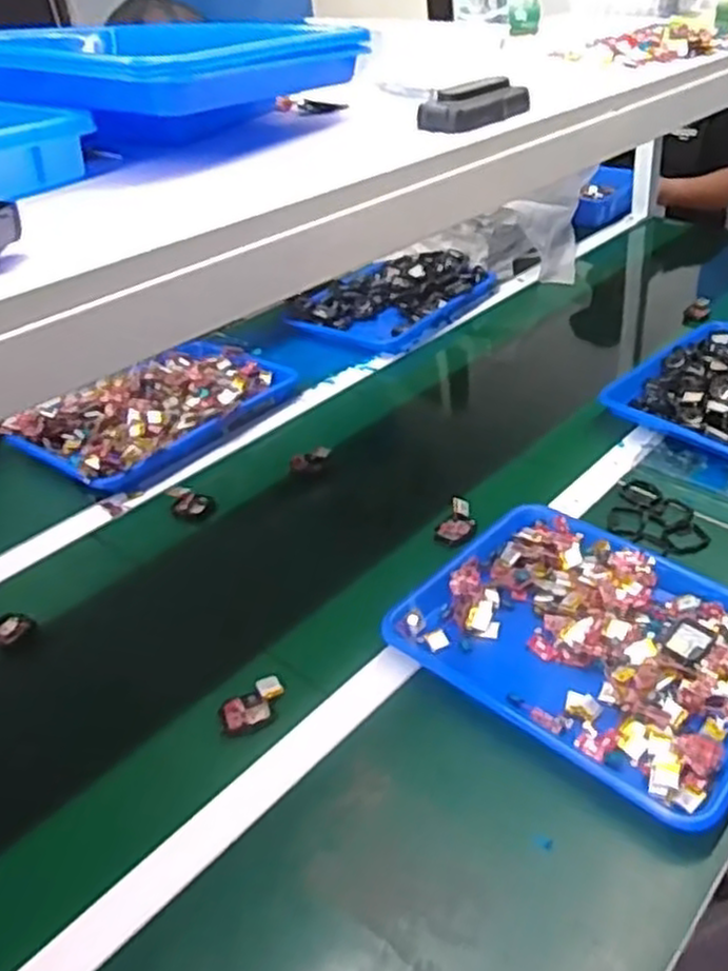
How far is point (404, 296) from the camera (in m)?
1.32
